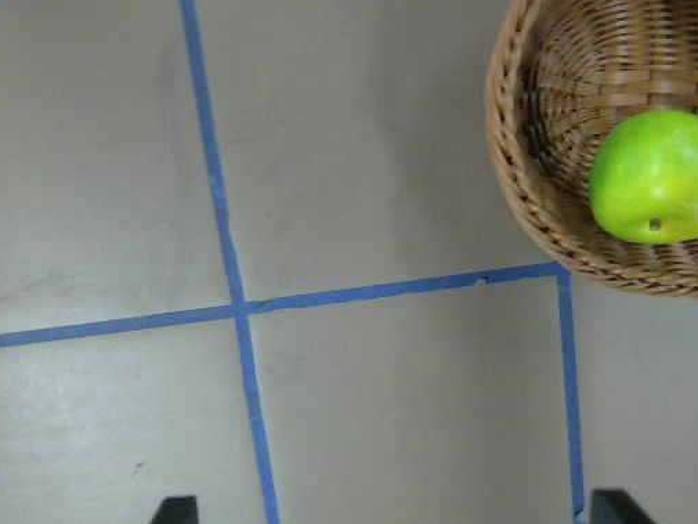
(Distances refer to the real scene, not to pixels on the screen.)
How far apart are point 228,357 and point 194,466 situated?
0.296ft

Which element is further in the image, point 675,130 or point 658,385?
point 658,385

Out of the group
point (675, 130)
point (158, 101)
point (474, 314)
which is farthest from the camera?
point (474, 314)

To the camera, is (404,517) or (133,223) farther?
(404,517)

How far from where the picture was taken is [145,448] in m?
0.48

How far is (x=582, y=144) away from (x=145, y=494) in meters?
0.41

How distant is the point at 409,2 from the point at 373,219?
148mm

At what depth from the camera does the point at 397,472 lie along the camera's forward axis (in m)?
0.49

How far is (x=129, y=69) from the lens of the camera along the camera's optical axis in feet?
1.43

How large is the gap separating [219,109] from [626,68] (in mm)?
277

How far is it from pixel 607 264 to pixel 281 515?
301 mm

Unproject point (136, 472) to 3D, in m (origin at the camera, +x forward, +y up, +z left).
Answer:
(0.481, -0.159, 0.161)

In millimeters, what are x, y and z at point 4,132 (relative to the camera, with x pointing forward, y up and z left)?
(439, 89, 236)

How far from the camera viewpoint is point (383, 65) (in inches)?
17.40

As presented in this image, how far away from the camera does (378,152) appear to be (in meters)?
0.45

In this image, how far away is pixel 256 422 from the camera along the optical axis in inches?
18.83

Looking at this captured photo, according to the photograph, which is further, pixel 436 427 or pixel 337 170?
pixel 436 427

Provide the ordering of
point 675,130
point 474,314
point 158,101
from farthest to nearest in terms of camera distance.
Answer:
point 474,314
point 158,101
point 675,130

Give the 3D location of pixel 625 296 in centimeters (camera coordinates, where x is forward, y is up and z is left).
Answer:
(47.4, -2.5, -20.3)

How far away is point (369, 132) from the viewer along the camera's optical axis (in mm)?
448

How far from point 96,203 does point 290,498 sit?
26.1cm

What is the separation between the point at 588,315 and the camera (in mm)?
475

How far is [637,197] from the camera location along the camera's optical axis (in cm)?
37.8
